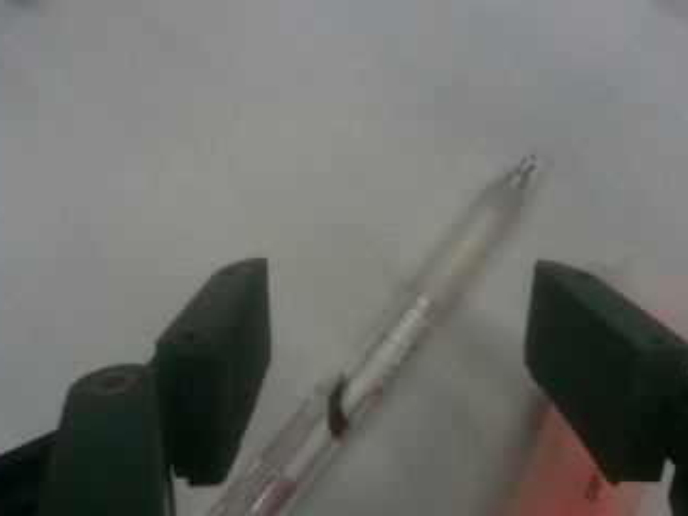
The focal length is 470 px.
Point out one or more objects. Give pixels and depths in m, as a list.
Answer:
- pen [407,332]: 0.132 m

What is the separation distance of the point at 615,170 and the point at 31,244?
183 millimetres

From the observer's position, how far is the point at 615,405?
6.9 centimetres

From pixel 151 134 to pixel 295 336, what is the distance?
3.29 inches

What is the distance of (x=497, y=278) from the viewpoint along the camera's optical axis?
0.434 feet

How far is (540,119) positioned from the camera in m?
0.141

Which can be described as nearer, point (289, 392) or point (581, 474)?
point (581, 474)

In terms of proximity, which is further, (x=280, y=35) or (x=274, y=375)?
(x=280, y=35)

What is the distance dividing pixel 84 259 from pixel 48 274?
0.013 metres

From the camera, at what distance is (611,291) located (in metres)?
0.080

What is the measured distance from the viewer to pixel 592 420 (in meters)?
0.074

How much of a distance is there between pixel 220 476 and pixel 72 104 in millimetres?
147

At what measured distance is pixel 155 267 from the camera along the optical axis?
0.477ft

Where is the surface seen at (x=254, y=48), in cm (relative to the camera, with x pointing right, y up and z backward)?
(-3.0, 7.1, -15.9)

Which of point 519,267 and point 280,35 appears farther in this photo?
point 280,35

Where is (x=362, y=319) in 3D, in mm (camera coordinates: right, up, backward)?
(5, -18, -134)

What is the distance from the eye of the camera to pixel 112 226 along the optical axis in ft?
0.493

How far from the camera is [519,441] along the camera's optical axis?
122 mm
